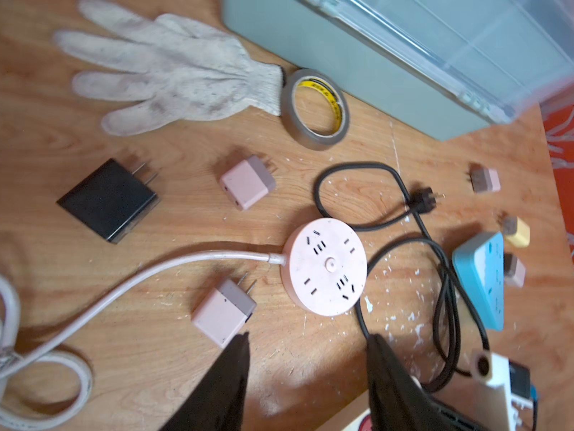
Need the closer of the loose pink adapter near x=223, y=312 and the round pink socket near x=323, y=267 to the camera. Answer: The loose pink adapter.
Need the closer of the point at x=285, y=66 and the point at x=125, y=31 to the camera. Answer: The point at x=125, y=31.
Need the closer of the point at x=318, y=188 and the point at x=24, y=401 to the camera. Answer: The point at x=24, y=401.
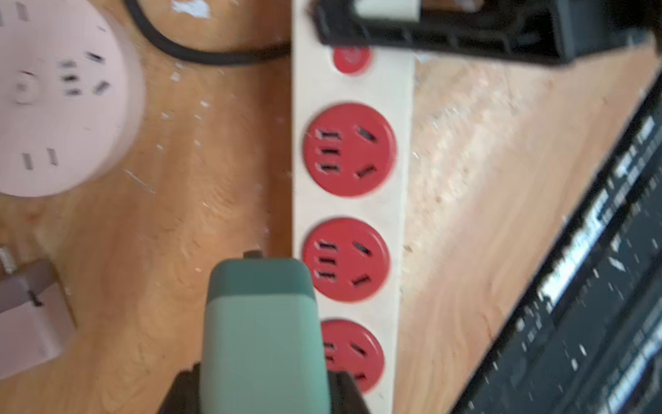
Need the closer of the power strip near x=350, y=148 and the green plug near x=260, y=312 to the camera. Answer: The green plug.
Need the closer of the point at x=603, y=385 and the pink round socket hub near x=34, y=87 to the camera. Answer: The pink round socket hub near x=34, y=87.
